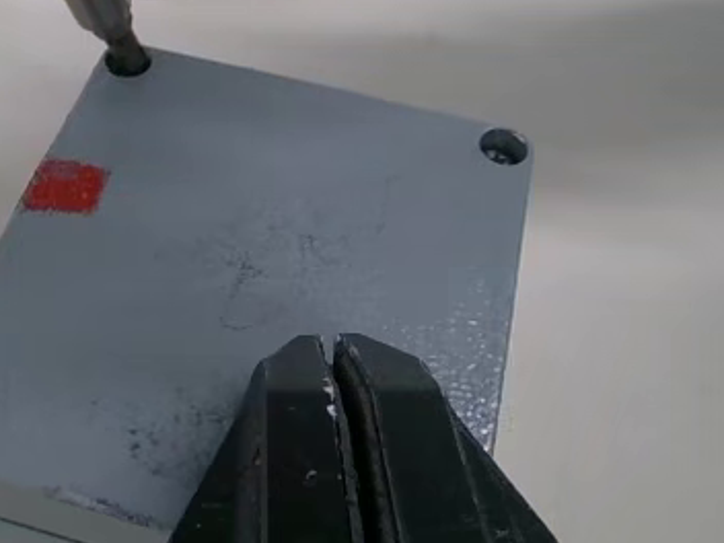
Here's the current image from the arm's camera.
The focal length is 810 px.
Q: Taking 18 cm as the threshold, is the surface at 73,496 beyond it from the camera? (Y/N)
A: N
Q: How far away from the viewer does the surface at 377,447 sit in centimetres?
A: 7.2
Q: Which object lies further away from the lens, the surface at 321,254 or the surface at 114,449?
A: surface at 321,254
Q: How far from the surface at 114,449 is the surface at 443,340 in centimetres?
A: 4.5
Q: Is the surface at 443,340 out past 6 cm from the camera? (Y/N)
A: Y
Q: What's the camera depth reading for the surface at 5,309 in centimetres?
A: 10.0
Q: Guess how far the surface at 114,463 is from the lens. Measure in centimetres.
A: 9.0
